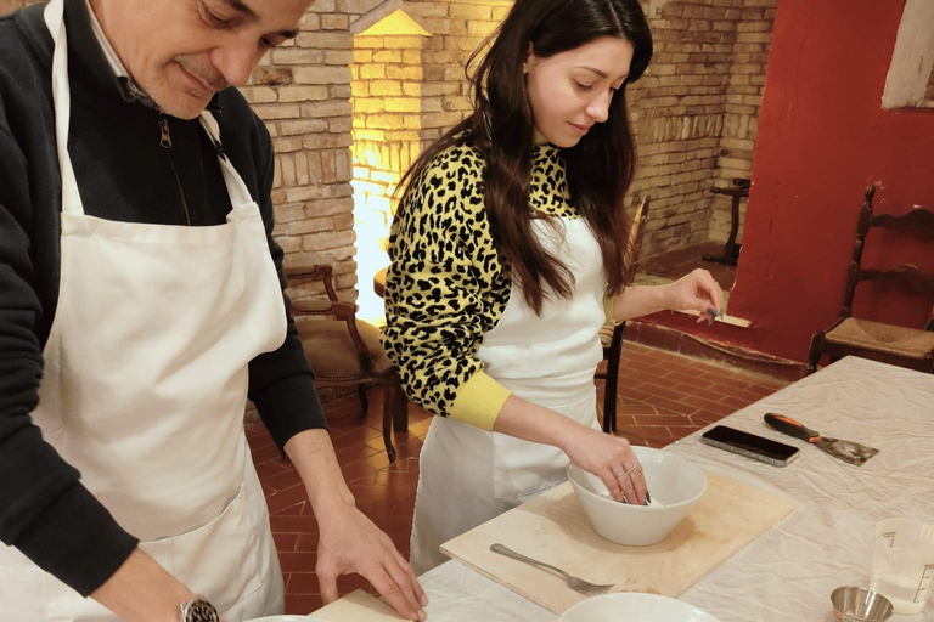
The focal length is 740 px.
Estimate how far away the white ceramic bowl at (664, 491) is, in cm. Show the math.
Edges: (568, 480), (707, 480)
Physical size parallel to the image plane ≈ 22.9 cm
Apparent size = 707 − 568 = 139 px
Distance from the camera = focal length × physical size / apparent size = 740 × 22.9 / 139 = 121.9 cm
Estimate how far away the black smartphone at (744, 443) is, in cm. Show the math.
Edges: (704, 432), (794, 459)
Physical size parallel to the image plane ≈ 20.6 cm
Apparent size = √((794 − 704)² + (459 − 432)²) = 94 px
Distance from the camera = focal length × physical size / apparent size = 740 × 20.6 / 94 = 162.2 cm
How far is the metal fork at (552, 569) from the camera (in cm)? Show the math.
Edges: (489, 548), (608, 591)
Physical size parallel to the image plane ≈ 18.8 cm
Apparent size = √((608 − 489)² + (591 − 548)²) = 127 px
Distance from the camera = focal length × physical size / apparent size = 740 × 18.8 / 127 = 109.5 cm
